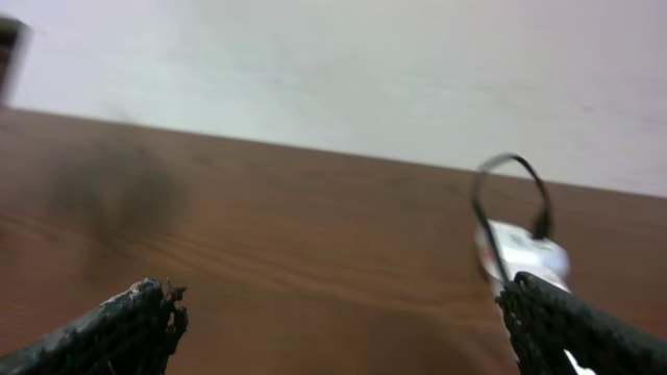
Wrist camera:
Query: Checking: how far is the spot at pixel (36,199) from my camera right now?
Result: Its depth is about 444 mm.
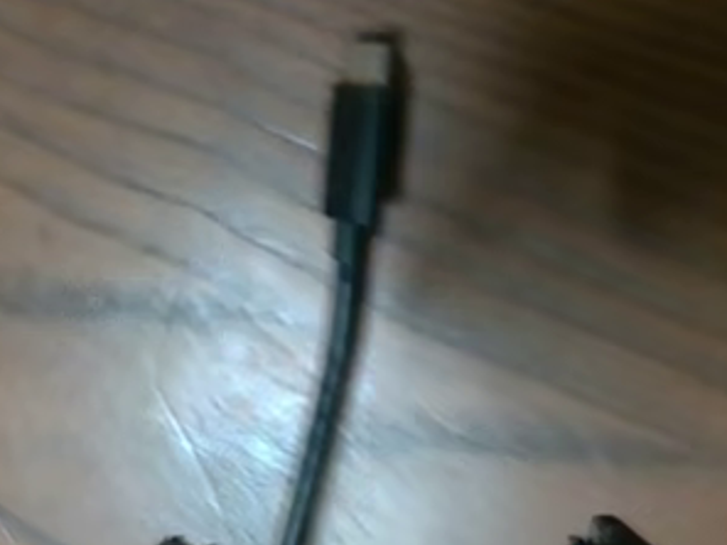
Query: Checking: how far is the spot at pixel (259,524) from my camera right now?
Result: Its depth is about 158 mm.
